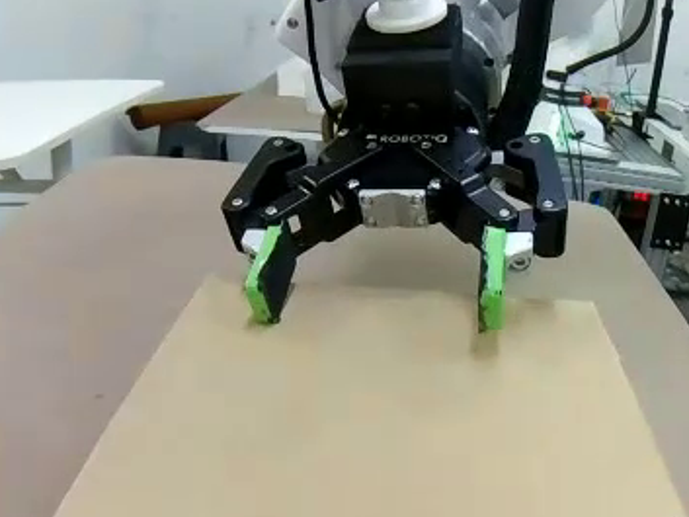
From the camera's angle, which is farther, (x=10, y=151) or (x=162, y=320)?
(x=10, y=151)

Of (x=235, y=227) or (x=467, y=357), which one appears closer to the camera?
(x=467, y=357)

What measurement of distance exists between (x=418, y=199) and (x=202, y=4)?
117.53 inches

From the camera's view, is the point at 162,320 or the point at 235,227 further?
the point at 162,320

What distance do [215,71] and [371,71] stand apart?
9.718ft

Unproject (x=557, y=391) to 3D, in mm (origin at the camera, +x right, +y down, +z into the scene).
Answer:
(77, 48, 245)

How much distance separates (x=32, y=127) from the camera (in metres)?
0.953

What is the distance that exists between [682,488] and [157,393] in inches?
10.52

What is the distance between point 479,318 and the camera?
0.288 m

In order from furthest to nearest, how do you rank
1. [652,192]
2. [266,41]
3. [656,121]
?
[266,41] > [656,121] > [652,192]

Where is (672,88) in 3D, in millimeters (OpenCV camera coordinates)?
(1512, -834, 3020)

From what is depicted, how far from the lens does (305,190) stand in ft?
1.058

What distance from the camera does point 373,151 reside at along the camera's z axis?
32.9cm

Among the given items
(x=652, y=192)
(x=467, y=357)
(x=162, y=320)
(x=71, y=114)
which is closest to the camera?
(x=467, y=357)

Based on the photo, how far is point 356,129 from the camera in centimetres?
34.6

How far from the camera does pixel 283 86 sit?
78.98 inches

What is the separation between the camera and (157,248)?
0.560m

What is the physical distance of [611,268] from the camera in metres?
0.594

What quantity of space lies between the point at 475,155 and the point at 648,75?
2100 mm

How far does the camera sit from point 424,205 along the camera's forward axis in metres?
0.314

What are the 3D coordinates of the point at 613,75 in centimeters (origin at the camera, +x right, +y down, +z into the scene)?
(81.4, -58.3, 203.0)

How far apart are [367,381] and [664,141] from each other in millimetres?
1817

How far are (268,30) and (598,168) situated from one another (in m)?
1.888
